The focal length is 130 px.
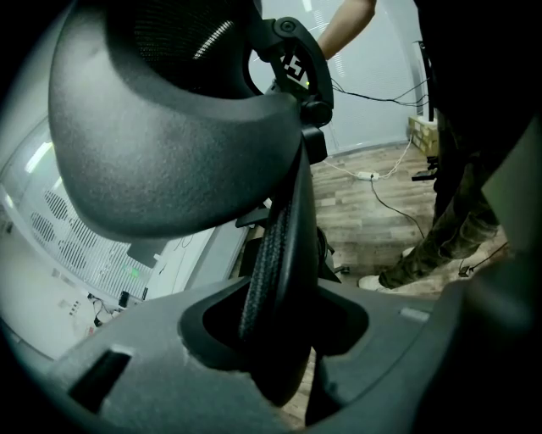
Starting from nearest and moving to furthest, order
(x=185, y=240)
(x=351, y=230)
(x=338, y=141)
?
(x=185, y=240) < (x=351, y=230) < (x=338, y=141)

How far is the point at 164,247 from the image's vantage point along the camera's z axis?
0.836 meters

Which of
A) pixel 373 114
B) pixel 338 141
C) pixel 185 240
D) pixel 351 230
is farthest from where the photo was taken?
pixel 338 141

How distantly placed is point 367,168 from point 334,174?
39.4 cm

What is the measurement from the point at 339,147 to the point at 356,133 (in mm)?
313

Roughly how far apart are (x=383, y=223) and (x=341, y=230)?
1.167ft

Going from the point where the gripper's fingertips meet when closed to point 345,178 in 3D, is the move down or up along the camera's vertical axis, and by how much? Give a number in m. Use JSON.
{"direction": "up", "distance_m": 0.482}

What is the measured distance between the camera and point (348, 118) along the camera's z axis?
50.62 inches

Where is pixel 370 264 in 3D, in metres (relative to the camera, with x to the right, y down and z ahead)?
(0.712, 0.355, 0.746)

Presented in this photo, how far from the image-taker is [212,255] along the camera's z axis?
1234 millimetres

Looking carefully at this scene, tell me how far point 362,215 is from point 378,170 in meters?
0.642

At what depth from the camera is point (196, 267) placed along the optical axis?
55.4 cm

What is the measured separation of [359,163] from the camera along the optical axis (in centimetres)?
134.1

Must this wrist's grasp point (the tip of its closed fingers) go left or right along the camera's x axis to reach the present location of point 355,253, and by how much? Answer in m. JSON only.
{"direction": "right", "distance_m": 0.636}

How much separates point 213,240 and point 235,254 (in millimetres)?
878

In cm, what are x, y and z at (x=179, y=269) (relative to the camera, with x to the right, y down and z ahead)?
(-47.6, 28.2, 55.7)

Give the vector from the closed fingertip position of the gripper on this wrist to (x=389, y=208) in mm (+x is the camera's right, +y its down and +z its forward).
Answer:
(1020, -116, 759)

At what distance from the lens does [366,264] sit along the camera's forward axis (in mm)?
763

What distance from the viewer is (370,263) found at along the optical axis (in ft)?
2.468

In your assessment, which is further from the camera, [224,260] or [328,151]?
[328,151]

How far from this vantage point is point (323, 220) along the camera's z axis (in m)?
1.189

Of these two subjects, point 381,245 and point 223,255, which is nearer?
point 381,245

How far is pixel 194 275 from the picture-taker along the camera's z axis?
1.764 ft

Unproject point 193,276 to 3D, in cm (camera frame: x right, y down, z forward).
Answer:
(-37.9, 30.1, 53.4)

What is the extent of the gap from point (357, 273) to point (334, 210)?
62.1 cm

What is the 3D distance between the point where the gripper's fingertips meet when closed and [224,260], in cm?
142.6

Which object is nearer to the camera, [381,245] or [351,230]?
[381,245]
